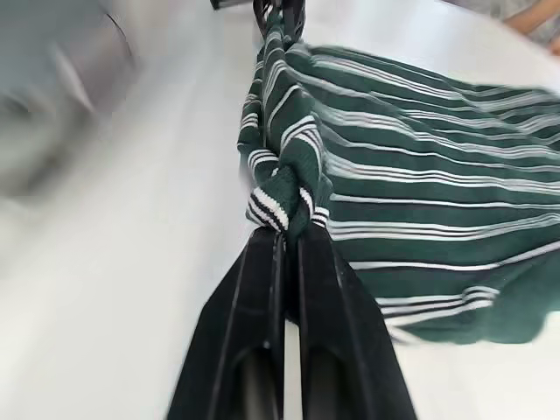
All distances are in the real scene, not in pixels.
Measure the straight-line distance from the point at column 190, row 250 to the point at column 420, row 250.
~14.1 cm
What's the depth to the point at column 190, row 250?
Somewhere near 14.3 cm.
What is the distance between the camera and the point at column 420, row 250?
17.0 cm.
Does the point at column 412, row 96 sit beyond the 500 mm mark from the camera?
no
